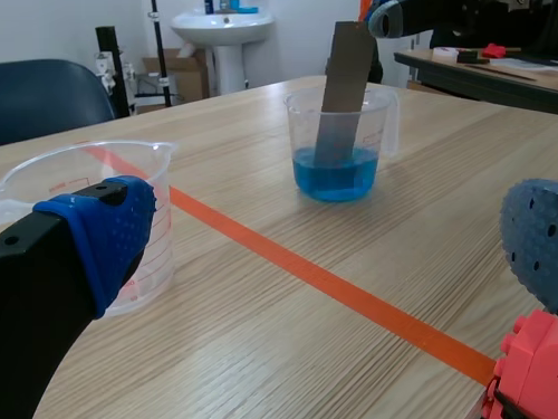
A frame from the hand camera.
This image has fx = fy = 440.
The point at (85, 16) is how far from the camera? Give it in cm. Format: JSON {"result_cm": 214.3}
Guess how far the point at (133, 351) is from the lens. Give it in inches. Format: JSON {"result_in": 9.6}
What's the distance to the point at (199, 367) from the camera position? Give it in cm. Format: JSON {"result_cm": 23.3}
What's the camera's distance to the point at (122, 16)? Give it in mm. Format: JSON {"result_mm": 2263}
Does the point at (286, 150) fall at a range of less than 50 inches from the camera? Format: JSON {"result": true}
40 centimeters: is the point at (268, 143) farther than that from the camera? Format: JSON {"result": true}
